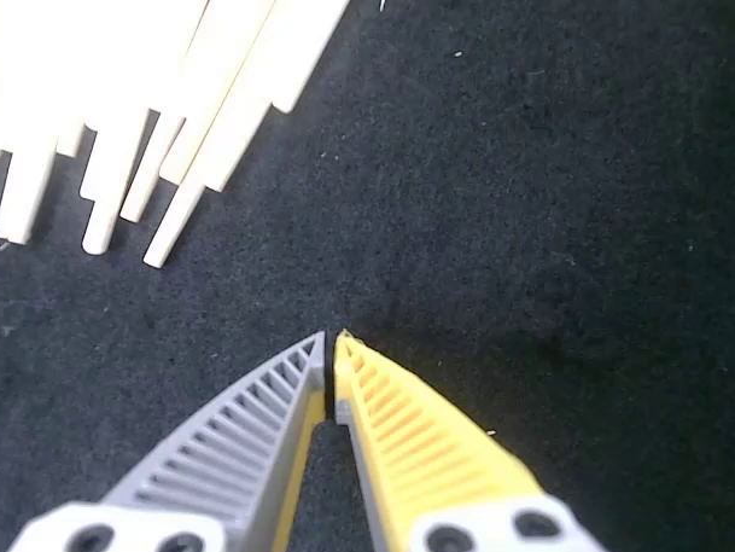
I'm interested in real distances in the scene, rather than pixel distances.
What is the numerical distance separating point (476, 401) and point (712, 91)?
0.097m

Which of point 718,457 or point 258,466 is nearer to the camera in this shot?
point 258,466

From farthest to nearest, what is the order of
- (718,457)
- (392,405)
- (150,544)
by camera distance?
(718,457) > (392,405) > (150,544)

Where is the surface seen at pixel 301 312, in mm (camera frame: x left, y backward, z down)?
(17, -139, 9)

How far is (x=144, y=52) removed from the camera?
144 mm

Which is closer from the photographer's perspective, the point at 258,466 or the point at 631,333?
the point at 258,466

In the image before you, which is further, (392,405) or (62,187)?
(62,187)

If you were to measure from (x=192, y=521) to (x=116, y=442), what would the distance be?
7.8 centimetres

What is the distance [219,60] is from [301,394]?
0.297 feet

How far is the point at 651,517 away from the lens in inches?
5.21

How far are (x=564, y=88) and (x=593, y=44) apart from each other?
0.014 m

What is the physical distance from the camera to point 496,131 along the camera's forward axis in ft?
0.458

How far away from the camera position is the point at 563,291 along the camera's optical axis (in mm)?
137

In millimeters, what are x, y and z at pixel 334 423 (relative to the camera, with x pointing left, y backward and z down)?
(8, -134, 36)

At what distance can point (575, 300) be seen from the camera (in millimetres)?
136

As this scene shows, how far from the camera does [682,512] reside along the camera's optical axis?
133mm

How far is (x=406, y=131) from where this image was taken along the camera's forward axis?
141 mm

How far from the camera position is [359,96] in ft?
0.466

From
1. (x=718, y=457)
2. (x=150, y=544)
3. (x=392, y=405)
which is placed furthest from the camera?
(x=718, y=457)

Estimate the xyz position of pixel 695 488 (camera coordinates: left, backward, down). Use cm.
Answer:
(-7.8, -13.2, 5.0)

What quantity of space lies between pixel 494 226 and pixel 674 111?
53 mm

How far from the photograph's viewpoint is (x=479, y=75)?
141mm

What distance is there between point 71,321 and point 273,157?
0.221 feet
